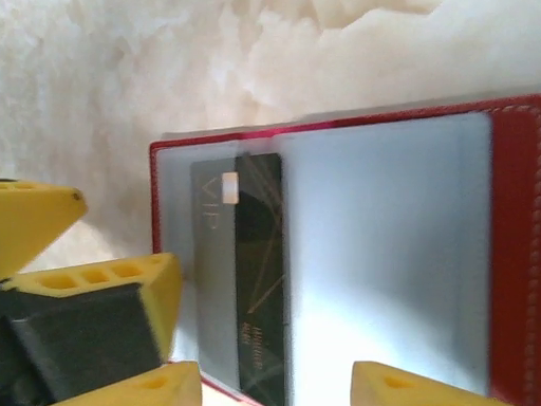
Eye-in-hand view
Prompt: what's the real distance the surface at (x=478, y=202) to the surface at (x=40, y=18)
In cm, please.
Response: About 32.4 cm

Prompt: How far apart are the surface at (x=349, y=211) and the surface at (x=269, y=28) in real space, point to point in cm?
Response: About 7.2 cm

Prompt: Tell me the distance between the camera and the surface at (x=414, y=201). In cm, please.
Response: About 10.7 cm

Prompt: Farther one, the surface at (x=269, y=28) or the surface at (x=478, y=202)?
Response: The surface at (x=269, y=28)

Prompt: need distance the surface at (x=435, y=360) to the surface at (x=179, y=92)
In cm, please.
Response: About 14.7 cm

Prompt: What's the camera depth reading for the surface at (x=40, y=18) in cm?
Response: About 30.2 cm

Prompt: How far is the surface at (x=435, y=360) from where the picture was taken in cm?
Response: About 10.5 cm

